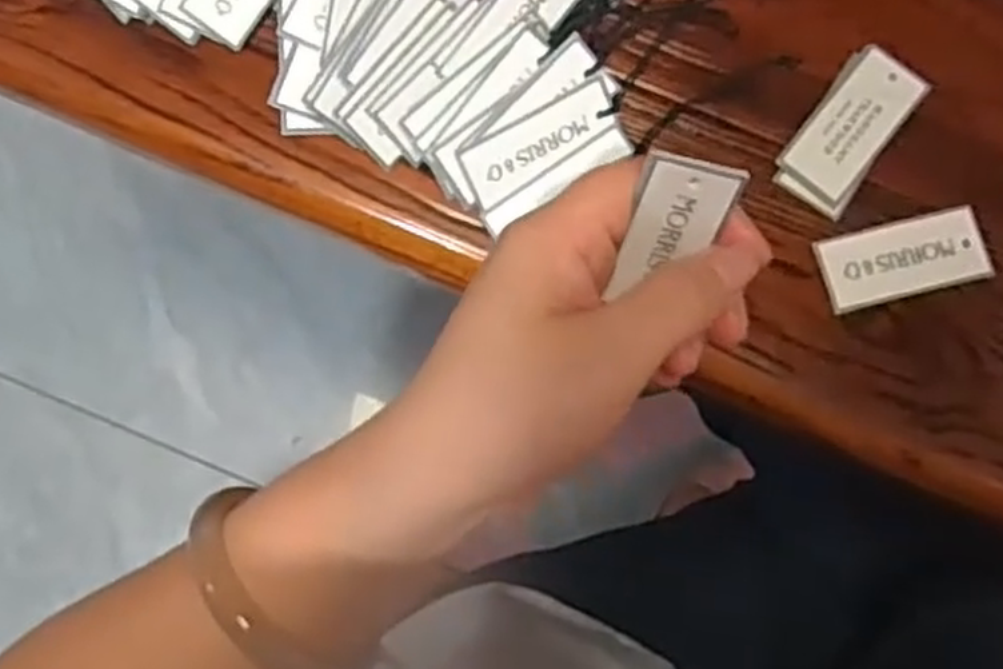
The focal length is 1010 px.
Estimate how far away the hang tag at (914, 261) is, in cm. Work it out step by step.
Edges: (822, 280), (983, 239)
Actual size ≈ 5.7 cm
Size in the image = √((983 − 822)² + (280 − 239)²) = 166 px
Distance = focal length × actual size ÷ size in the image = 1010 × 5.7 ÷ 166 = 34.7 cm
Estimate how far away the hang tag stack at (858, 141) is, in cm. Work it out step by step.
Edges: (898, 61), (800, 199)
Actual size ≈ 6.0 cm
Size in the image = √((898 − 800)² + (199 − 61)²) = 169 px
Distance = focal length × actual size ÷ size in the image = 1010 × 6.0 ÷ 169 = 35.9 cm
